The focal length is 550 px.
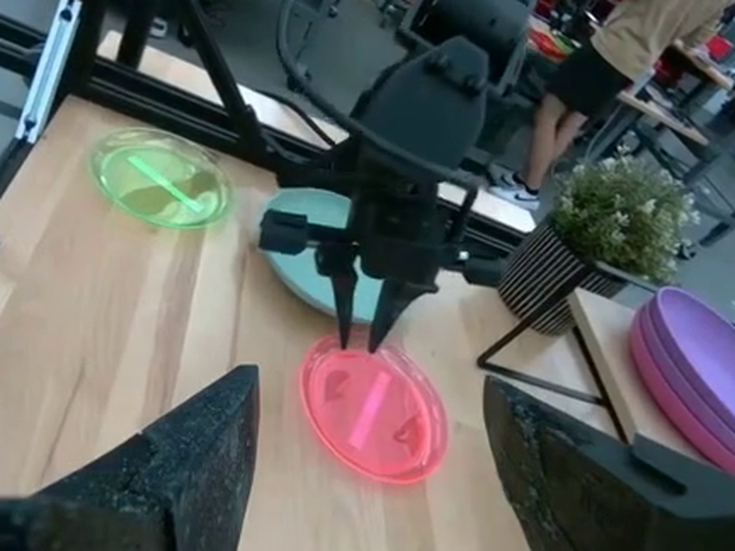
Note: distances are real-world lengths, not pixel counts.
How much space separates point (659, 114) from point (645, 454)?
3.757 meters

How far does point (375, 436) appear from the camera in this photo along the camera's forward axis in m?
0.496

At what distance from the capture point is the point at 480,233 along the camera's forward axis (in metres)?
0.830

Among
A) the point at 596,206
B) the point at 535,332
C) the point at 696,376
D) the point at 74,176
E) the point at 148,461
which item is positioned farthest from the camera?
the point at 535,332

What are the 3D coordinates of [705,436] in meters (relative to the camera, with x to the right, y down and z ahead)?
(0.257, 0.124, 0.444)

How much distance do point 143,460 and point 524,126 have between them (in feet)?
12.063

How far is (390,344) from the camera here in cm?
59.1

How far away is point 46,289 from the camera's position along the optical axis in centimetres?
42.3

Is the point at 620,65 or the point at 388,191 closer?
the point at 388,191

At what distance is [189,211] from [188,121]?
148 mm

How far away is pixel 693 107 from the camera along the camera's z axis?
146.57 inches

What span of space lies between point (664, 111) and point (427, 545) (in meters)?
3.633

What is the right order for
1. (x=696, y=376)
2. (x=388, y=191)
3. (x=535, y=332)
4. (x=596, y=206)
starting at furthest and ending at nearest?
(x=535, y=332) → (x=596, y=206) → (x=696, y=376) → (x=388, y=191)

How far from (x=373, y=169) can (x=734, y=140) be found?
12.420 feet

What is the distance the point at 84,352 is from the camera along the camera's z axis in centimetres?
40.5

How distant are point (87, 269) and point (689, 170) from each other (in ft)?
12.816

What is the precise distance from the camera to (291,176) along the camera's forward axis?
27.57 inches

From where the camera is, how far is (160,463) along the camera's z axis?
0.211ft

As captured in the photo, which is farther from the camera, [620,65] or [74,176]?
[620,65]

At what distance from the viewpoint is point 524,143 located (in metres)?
3.492

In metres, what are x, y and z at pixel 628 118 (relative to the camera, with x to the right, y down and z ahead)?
(1.546, -0.939, 3.480)

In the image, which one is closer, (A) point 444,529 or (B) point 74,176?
(A) point 444,529

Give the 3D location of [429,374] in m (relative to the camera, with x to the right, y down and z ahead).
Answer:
(0.064, 0.105, 0.590)
